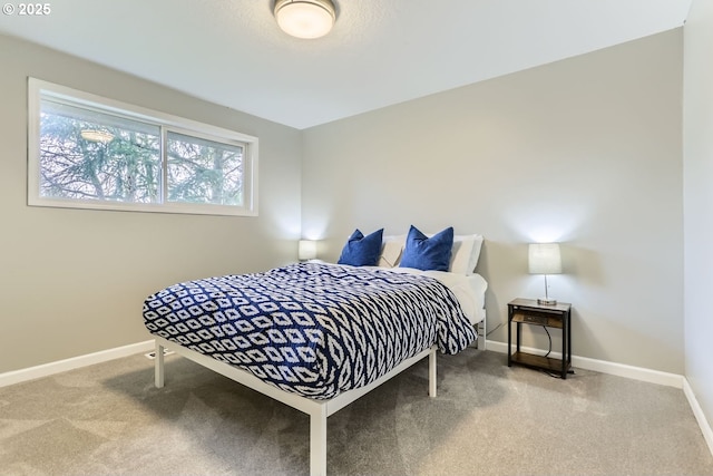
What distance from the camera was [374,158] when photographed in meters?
3.85

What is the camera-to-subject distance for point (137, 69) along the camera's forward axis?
9.31ft

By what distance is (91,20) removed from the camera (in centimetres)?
220

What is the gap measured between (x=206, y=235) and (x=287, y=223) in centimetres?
111

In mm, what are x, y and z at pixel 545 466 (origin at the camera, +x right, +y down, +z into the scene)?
(848, 1025, 1516)

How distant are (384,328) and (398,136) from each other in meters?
2.52

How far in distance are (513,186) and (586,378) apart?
159 centimetres

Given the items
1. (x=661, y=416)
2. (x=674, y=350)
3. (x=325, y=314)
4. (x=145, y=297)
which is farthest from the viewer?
(x=145, y=297)

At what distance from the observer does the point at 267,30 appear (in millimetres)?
2301

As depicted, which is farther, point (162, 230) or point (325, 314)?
point (162, 230)

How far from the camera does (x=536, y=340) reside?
286 cm

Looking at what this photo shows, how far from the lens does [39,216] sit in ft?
8.23

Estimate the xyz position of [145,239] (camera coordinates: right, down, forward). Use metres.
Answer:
(-1.91, 0.01, 3.06)

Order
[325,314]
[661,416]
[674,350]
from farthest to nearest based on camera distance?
1. [674,350]
2. [661,416]
3. [325,314]

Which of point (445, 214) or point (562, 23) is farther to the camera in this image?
point (445, 214)

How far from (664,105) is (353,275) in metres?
2.50

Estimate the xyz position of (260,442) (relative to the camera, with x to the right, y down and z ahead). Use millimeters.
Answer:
(-486, 1029, 1704)

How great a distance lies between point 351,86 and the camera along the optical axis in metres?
3.20

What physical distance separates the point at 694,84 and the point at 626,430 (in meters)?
2.03

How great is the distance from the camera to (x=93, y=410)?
1986mm

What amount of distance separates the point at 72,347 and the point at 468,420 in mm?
2972

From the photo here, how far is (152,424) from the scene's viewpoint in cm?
185

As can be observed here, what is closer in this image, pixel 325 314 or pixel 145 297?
pixel 325 314
